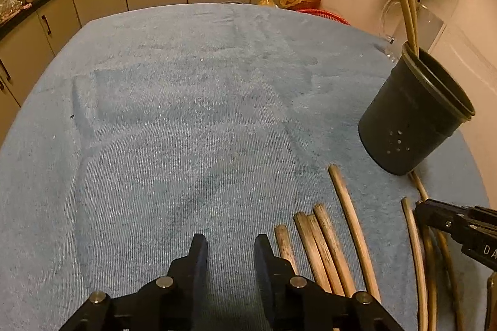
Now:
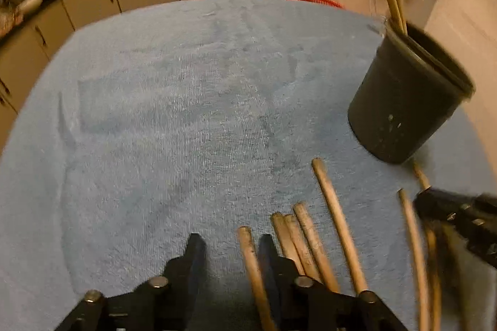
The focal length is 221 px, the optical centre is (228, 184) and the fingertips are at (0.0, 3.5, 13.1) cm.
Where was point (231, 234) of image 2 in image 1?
[258, 231]
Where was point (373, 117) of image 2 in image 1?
[383, 131]
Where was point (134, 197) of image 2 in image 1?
[159, 190]
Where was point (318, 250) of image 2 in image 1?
[336, 248]
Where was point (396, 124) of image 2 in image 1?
[403, 139]
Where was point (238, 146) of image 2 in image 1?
[263, 148]
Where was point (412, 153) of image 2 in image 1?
[414, 166]
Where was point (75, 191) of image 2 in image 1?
[92, 181]
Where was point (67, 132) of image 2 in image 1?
[84, 119]
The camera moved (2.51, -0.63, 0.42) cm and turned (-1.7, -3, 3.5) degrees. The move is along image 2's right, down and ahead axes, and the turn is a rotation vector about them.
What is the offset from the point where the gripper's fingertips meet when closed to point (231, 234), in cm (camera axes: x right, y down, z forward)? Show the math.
Same point in image 1: (258, 231)
Lens distortion: small
Without the rotation = (258, 231) rotated by (1.7, 3, -3.5) degrees = (272, 222)
Parallax in x = 272 - 231 = 41 px
Pixels from centre = 272 - 228 = 44 px
Depth = (focal length · move right - pixels from centre · move ahead) / parallax = (221 · 2.51 - 44 · 0.42) / 41 = (554.71 - 18.48) / 41 = 536.23 / 41 = 13.1 cm
Right of the camera = (x - centre x) · depth / focal length = (231 - 228) · 13.1 / 221 = 0.2 cm
Down from the camera = (y - centre y) · depth / focal length = (234 - 184) · 13.1 / 221 = 3.0 cm
Offset = (right, down, depth) - fingertips = (0.2, 3.0, 13.1) - (0.0, 3.5, 13.1) = (0.2, -0.5, 0.0) cm
Would closing now pinch that exact spot? yes
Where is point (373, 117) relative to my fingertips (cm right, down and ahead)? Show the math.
Same point in image 1: (383, 131)
Lens distortion: too large to triangulate
Depth ≈ 13.2 cm
Right of the camera ≈ 10.7 cm
Down from the camera ≈ -4.9 cm
Offset = (right, down, depth) - fingertips = (10.7, -4.9, 13.2) - (0.0, 3.5, 13.1) = (10.7, -8.4, 0.1) cm
Would closing now pinch that exact spot? no
